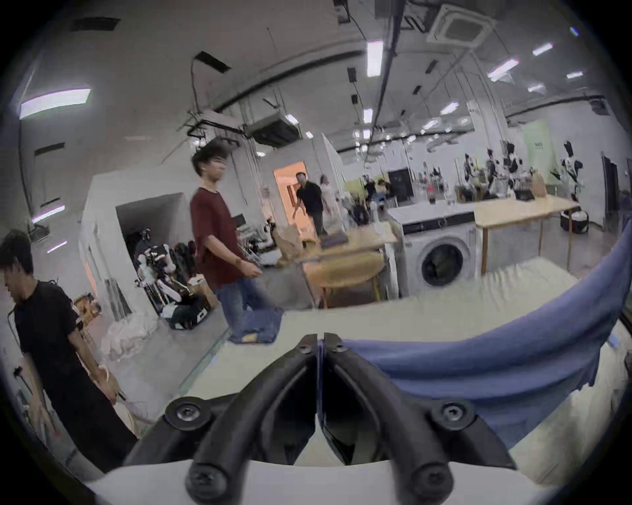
1. How far is point column 277, row 205 from me, looking through this camera? In m, please. Roughly is fine. Return JSON.
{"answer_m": 6.3}
2. How far is point column 237, row 146 from me, looking through this camera? In m, please. Roughly is fine. Return JSON.
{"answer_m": 4.9}
3. How far is point column 278, row 137 from me, looking through this camera? In m, please. Roughly is fine. Return JSON.
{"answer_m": 4.7}
4. How far is point column 301, row 163 from me, looking through this camera? In m, please. Roughly is fine. Return JSON.
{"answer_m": 5.7}
